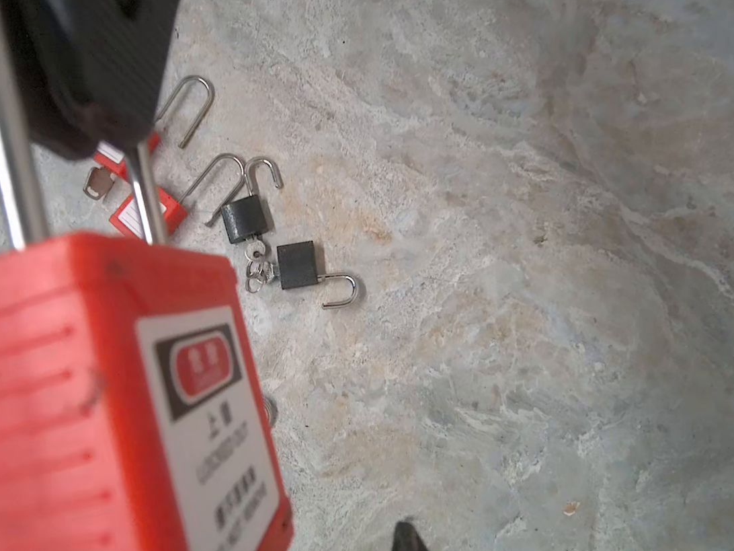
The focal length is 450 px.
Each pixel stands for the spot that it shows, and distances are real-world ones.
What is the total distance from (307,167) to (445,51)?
5.62 inches

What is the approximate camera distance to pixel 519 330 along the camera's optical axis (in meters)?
0.35

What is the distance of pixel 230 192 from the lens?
1.189 feet

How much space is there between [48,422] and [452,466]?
326mm

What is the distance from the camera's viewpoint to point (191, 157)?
36.7 cm

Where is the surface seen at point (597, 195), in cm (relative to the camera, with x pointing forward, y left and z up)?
(36.7, -16.7, 5.4)

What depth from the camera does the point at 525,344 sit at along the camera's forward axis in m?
0.35

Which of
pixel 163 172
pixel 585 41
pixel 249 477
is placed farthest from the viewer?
pixel 585 41

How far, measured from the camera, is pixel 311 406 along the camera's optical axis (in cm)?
33.5

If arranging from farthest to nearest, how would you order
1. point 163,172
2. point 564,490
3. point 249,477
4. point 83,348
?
point 163,172, point 564,490, point 249,477, point 83,348

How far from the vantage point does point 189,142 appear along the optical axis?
1.210ft

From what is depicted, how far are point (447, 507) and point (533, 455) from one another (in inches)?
2.73

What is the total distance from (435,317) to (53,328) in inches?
12.59

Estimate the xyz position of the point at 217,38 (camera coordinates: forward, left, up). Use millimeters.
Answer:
(385, 132, 191)

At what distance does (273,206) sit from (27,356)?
329 millimetres

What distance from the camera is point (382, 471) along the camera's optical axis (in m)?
0.33

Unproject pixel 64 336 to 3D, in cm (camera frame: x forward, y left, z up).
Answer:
(3.9, 2.9, -0.5)

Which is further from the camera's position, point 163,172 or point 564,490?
point 163,172

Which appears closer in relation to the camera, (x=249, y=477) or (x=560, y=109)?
(x=249, y=477)

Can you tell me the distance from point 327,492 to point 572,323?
211 mm

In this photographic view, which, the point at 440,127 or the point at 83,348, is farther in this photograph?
the point at 440,127

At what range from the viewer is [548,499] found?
329mm

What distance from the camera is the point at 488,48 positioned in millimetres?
387
